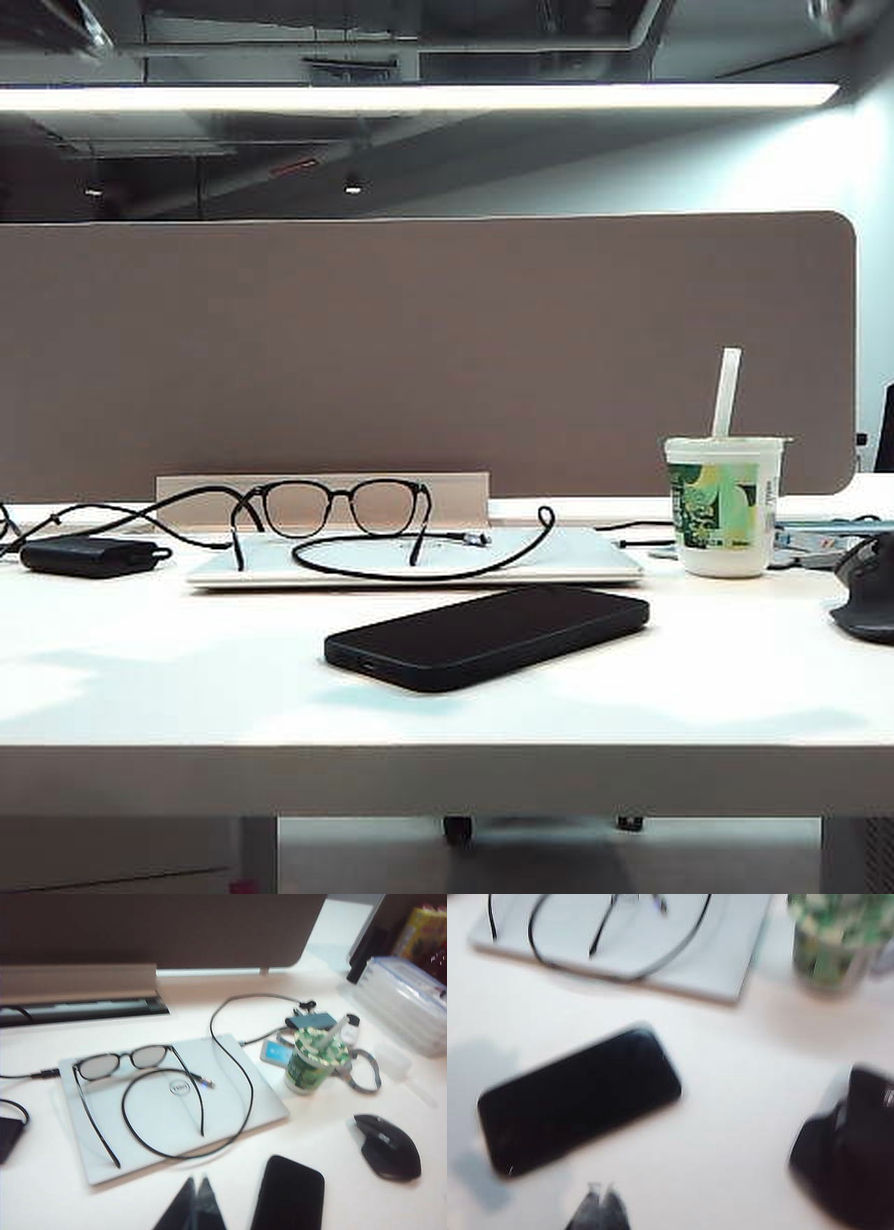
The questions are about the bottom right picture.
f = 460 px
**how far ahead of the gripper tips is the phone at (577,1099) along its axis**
22.7 cm

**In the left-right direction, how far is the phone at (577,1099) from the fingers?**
4.9 cm to the left

